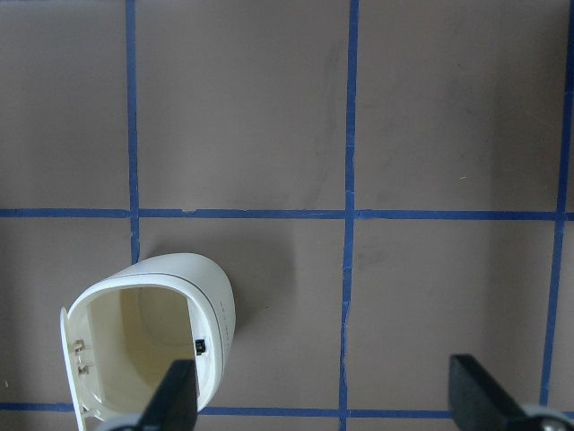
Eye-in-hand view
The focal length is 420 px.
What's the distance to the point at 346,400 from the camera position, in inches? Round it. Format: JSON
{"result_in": 19}
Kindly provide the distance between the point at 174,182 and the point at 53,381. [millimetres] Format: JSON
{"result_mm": 283}
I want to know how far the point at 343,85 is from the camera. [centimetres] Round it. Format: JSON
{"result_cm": 45}
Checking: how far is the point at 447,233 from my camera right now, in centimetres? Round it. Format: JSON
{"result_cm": 47}
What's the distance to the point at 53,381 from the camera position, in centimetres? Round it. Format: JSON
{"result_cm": 50}
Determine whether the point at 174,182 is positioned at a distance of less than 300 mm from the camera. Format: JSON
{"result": false}
